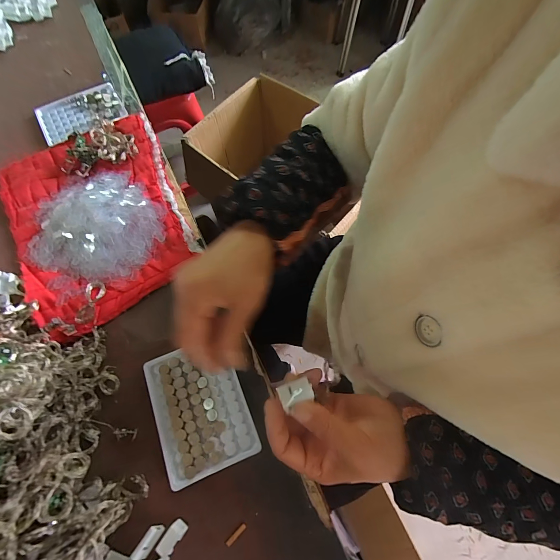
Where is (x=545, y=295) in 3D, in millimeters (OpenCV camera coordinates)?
(142, 8, 152)

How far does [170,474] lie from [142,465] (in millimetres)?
40

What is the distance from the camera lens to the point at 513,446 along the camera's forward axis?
0.19 metres

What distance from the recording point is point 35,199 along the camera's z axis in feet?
1.32

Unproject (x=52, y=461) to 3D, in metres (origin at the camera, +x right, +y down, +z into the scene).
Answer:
(-0.191, 0.152, 0.239)

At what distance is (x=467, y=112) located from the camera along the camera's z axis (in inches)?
6.94

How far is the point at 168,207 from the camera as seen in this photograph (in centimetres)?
40.3

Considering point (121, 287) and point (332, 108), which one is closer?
point (332, 108)

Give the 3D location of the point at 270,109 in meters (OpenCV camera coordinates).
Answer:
(-0.026, -0.482, 0.806)

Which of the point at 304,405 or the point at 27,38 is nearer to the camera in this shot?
the point at 304,405

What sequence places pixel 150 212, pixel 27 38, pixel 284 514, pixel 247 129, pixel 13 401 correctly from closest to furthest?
pixel 13 401
pixel 284 514
pixel 150 212
pixel 27 38
pixel 247 129

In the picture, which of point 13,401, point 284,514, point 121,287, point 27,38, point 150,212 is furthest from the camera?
point 27,38

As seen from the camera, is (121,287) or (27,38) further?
(27,38)

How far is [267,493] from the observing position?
0.28 metres

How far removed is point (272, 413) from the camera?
23.2cm

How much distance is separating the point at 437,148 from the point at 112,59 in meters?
0.62

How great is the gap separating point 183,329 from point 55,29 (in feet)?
2.48

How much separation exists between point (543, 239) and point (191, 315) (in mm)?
225

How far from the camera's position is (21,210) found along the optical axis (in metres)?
0.40

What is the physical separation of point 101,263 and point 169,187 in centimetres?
14.2

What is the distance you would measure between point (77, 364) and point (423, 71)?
15.17 inches

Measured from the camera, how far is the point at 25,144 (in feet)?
1.46

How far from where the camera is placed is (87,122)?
46.2 cm
